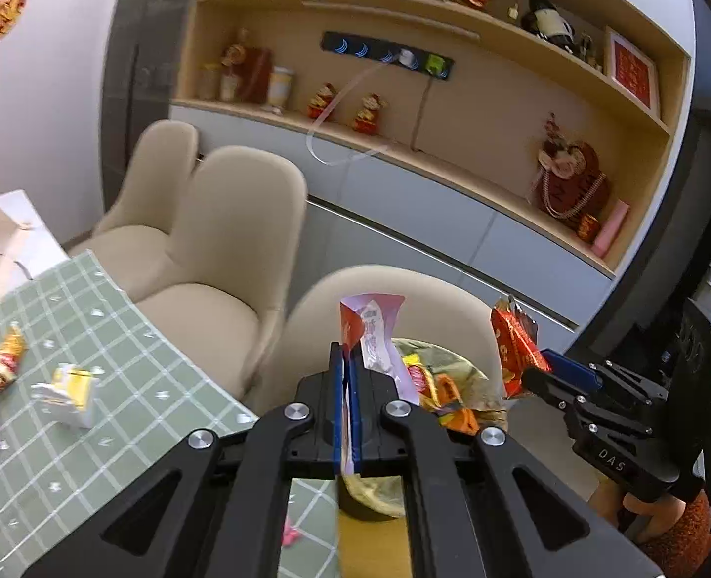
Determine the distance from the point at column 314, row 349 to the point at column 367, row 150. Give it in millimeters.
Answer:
568 millimeters.
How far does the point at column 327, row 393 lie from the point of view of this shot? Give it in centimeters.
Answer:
9.0 centimeters.
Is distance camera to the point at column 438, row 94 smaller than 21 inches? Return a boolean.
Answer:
False
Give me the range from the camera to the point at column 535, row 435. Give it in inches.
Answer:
51.1 inches.
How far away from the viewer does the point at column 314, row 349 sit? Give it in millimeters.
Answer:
427 millimeters.
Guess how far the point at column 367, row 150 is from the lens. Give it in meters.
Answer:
0.753 meters.
